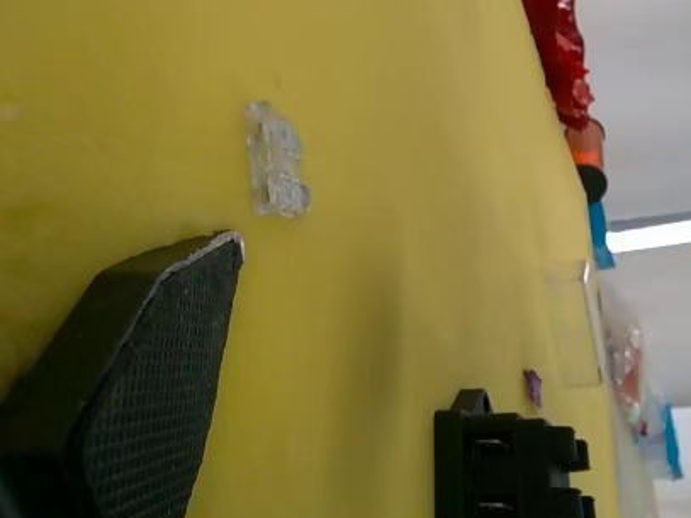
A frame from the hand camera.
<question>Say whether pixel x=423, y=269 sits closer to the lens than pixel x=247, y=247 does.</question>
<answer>No.</answer>
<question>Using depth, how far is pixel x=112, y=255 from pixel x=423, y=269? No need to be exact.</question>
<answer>5 inches.</answer>
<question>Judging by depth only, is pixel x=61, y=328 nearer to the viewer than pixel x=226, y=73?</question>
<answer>Yes.</answer>
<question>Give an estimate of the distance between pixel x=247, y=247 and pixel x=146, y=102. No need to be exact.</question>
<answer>1 inch.</answer>
